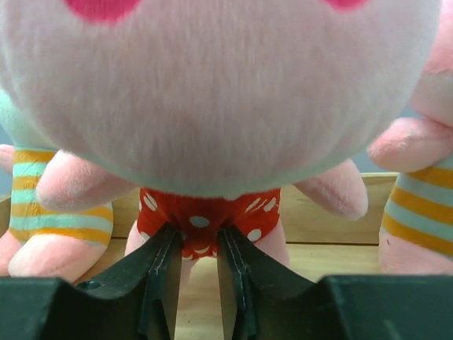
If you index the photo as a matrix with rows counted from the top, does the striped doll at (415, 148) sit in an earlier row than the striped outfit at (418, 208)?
Yes.
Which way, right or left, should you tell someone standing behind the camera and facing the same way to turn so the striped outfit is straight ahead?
Right.
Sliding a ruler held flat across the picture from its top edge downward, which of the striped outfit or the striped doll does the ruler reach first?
The striped doll.
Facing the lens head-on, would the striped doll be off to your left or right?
Left.
